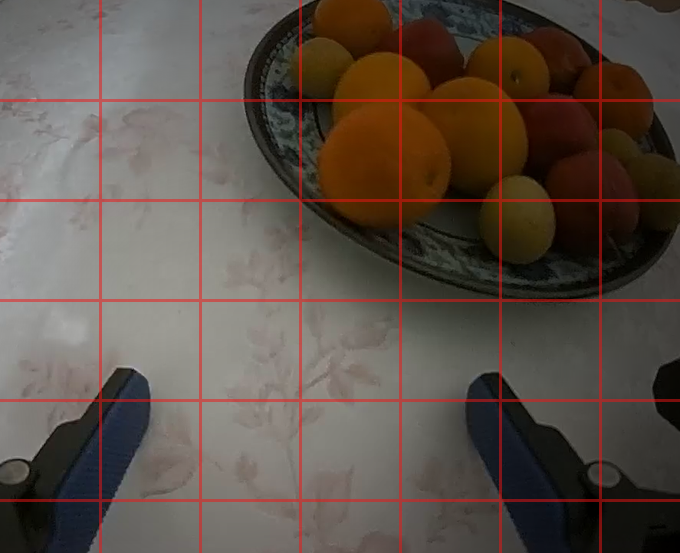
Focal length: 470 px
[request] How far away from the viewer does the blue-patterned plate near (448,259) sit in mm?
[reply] ~133 mm
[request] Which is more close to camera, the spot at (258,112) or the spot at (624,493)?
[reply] the spot at (624,493)
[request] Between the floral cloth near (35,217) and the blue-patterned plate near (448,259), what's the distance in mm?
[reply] ~142 mm
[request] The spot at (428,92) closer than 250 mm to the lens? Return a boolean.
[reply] true
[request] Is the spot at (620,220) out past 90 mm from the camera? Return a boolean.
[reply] true
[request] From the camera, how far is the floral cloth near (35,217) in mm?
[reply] ~143 mm
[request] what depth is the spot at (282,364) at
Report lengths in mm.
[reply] ~125 mm
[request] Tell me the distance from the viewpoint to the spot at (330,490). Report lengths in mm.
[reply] ~109 mm
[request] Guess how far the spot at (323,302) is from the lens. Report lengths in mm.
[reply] ~135 mm
